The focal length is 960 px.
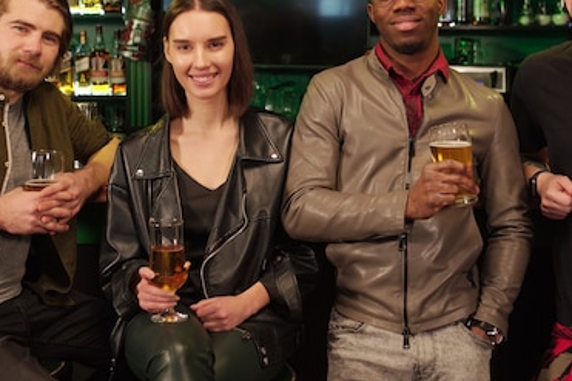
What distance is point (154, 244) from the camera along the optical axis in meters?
2.15

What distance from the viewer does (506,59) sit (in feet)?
20.5

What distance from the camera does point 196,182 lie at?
239 centimetres

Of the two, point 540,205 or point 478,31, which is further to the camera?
point 478,31

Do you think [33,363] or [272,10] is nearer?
[33,363]

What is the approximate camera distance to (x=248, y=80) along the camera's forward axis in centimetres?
249

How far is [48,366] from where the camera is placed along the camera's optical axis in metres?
2.38

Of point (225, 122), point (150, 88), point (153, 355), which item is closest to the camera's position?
point (153, 355)

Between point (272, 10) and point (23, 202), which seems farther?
point (272, 10)

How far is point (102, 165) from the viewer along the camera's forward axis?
103 inches

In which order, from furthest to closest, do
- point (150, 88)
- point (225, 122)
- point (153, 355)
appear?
point (150, 88), point (225, 122), point (153, 355)

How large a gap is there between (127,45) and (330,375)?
12.0ft

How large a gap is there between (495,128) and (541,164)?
193 mm

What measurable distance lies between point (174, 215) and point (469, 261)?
2.35 feet

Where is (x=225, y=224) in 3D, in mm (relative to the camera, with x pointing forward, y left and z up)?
(2341, 146, -82)

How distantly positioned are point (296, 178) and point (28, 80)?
0.73m

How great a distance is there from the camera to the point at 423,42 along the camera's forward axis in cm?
226

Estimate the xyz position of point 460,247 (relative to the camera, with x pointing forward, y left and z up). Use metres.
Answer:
(2.27, -0.41, -0.14)

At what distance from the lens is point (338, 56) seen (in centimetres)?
597

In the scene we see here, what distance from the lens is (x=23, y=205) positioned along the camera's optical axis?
7.44 feet

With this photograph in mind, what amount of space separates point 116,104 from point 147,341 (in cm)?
405

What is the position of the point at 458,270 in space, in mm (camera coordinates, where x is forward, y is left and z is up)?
(2260, -409, -190)

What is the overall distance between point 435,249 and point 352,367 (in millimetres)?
342
